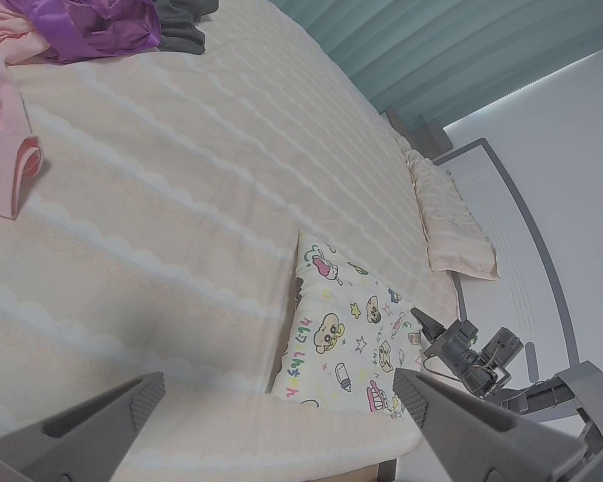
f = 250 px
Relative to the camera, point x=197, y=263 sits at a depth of 21.5 cm.
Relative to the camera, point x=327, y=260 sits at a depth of 31.0 cm.
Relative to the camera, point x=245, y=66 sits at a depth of 42.0 cm.
